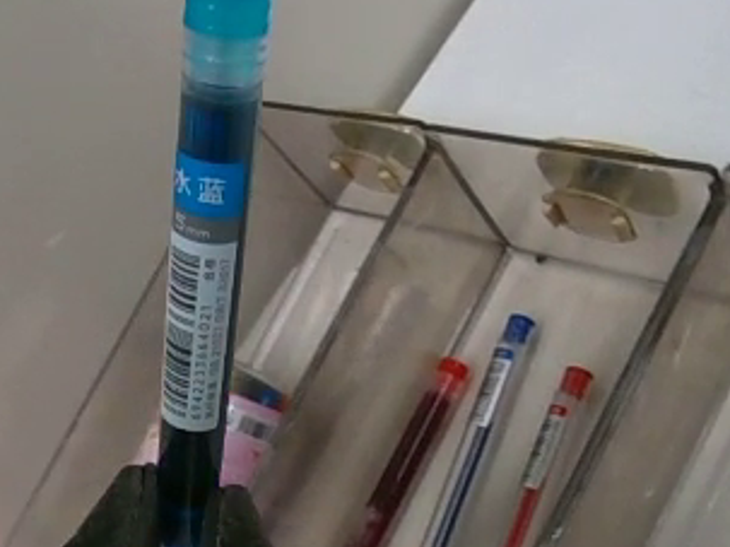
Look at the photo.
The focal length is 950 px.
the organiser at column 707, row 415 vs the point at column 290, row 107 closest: The organiser at column 707, row 415.
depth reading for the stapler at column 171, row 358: Not visible.
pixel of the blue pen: column 205, row 271
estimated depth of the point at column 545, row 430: 28 cm.
